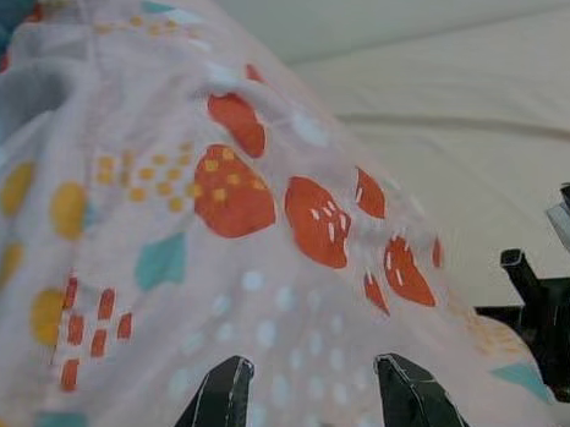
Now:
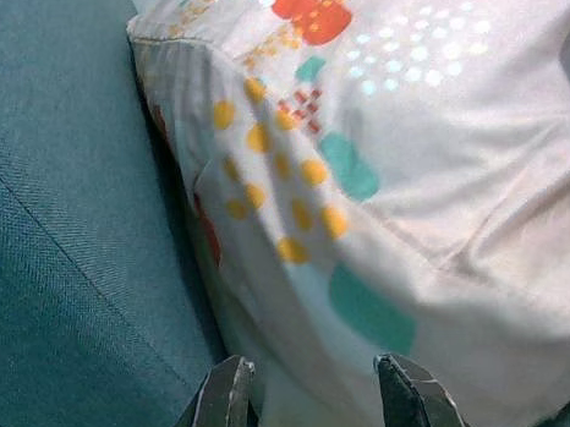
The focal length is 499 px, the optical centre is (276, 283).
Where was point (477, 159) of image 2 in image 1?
hidden
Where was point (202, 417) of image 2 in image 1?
on the gripper
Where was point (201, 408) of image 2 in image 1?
on the gripper
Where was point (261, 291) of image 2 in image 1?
out of view
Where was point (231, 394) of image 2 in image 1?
on the gripper
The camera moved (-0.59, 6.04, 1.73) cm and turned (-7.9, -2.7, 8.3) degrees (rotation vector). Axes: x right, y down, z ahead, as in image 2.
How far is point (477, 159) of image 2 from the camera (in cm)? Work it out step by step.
Same point in image 1: hidden, so can't triangulate
Depth by eye: about 22.4 cm
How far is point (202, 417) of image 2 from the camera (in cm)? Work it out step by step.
Same point in image 1: it moves with the camera, so can't triangulate
Depth by eye: about 8.6 cm
